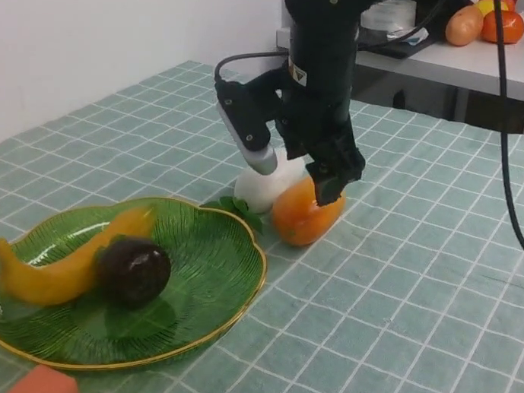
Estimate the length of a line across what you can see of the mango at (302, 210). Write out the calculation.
True size ≈ 6.1 cm
Opposite edges: (282, 193), (327, 230)
Size in pixels = sqrt((327 - 282)^2 + (230 - 193)^2) = 58 px
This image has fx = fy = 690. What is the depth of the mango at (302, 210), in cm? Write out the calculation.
Depth = focal length * true size / size in pixels = 690 * 6.1 / 58 = 72.6 cm
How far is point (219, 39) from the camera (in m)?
1.202
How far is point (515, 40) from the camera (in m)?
1.339
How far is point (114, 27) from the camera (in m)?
0.981
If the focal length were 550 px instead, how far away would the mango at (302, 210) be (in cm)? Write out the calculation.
Depth = focal length * true size / size in pixels = 550 * 6.1 / 58 = 57.8 cm
